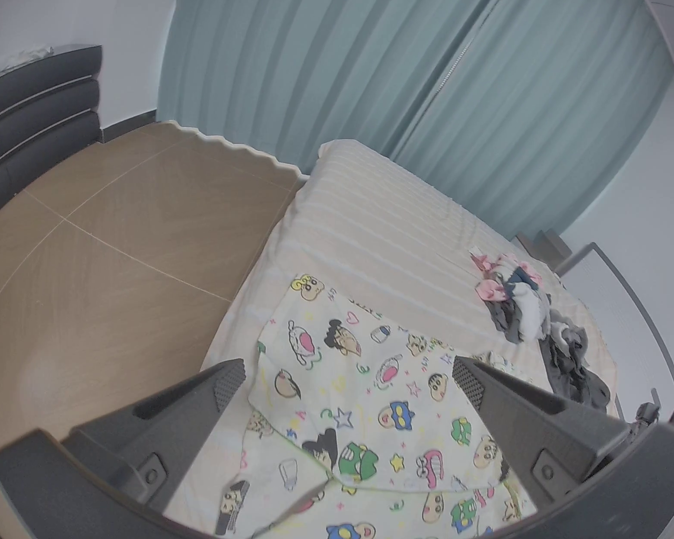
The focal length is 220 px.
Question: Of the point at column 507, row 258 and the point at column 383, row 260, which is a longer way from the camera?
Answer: the point at column 507, row 258

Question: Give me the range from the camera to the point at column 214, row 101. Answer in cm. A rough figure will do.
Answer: 110 centimeters

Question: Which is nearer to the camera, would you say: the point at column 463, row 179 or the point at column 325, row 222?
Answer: the point at column 325, row 222

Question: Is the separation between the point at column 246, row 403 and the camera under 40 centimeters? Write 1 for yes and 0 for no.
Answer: 1

